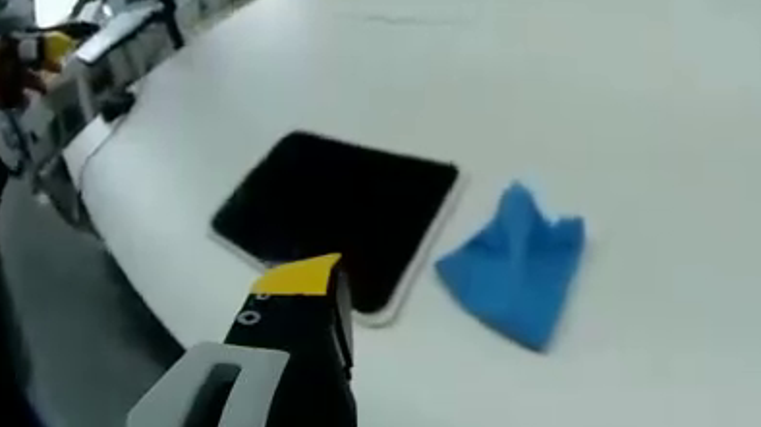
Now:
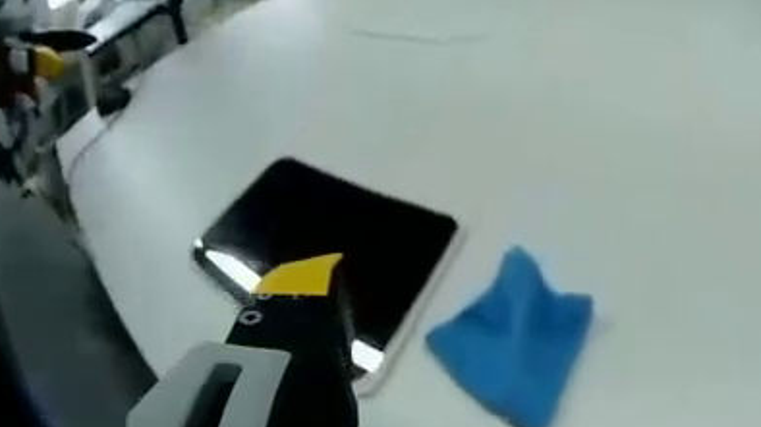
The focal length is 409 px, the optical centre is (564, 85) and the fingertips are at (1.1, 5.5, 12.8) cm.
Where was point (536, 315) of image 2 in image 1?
[533, 240]
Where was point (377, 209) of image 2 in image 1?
[383, 167]
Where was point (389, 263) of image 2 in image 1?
[396, 212]
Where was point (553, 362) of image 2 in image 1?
[551, 280]
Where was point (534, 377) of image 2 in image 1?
[533, 295]
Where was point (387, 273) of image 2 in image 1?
[394, 221]
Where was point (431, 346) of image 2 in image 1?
[440, 273]
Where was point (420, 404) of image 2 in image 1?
[430, 327]
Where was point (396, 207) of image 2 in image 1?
[401, 162]
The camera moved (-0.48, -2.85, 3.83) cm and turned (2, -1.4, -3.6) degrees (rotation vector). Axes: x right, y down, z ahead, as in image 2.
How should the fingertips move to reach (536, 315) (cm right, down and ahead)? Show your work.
Match in image 1: (533, 240)
Lens distortion: too large to triangulate
Depth: about 22.3 cm
Right of the camera: about -1.7 cm
Down from the camera: about 14.2 cm
From the fingertips = (right, down, depth) - fingertips = (-1.7, 14.2, 22.3) - (1.1, 5.5, 12.8) = (-2.8, 8.7, 9.5) cm
If I closed now, would that point be between the fingertips? no
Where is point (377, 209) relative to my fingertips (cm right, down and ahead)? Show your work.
Match in image 1: (383, 167)
Lens distortion: too large to triangulate
Depth: about 30.5 cm
Right of the camera: about -15.7 cm
Down from the camera: about 10.4 cm
From the fingertips = (right, down, depth) - fingertips = (-15.7, 10.4, 30.5) - (1.1, 5.5, 12.8) = (-16.8, 4.9, 17.7) cm
If I closed now, would that point be between the fingertips? no
